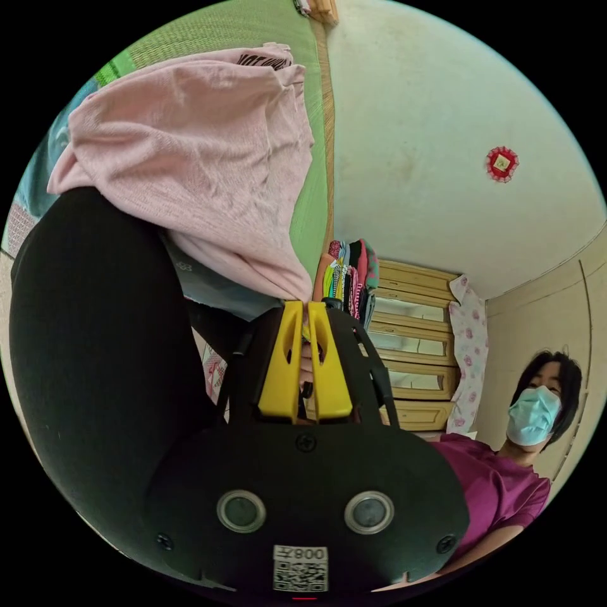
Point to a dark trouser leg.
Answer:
[95, 354]

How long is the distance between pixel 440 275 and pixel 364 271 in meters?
1.54

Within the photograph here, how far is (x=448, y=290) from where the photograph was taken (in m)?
2.22

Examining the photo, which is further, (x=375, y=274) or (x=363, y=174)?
(x=375, y=274)

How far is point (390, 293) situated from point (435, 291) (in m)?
0.77

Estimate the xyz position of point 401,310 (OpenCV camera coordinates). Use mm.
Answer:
(1368, 34, 2327)

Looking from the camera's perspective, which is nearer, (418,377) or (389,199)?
(389,199)

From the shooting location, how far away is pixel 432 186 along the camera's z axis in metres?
1.13

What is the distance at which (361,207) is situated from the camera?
168.6 centimetres

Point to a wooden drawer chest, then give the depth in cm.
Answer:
[411,354], 215.9 cm

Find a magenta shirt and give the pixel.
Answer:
[499,487]

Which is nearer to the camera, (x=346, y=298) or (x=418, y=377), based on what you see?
(x=346, y=298)

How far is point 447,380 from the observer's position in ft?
6.38

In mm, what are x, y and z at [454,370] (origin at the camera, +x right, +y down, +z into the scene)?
(2158, 896, 1957)

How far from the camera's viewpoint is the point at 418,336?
2.19 m

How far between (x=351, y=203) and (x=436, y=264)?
1.72 metres

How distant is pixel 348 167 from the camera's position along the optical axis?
1243mm

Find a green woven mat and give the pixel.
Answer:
(313, 202)

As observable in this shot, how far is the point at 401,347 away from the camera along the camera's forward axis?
220.8 centimetres

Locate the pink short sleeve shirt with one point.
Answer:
[196, 158]

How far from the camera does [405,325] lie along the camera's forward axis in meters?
2.25

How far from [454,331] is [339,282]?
2.14 meters
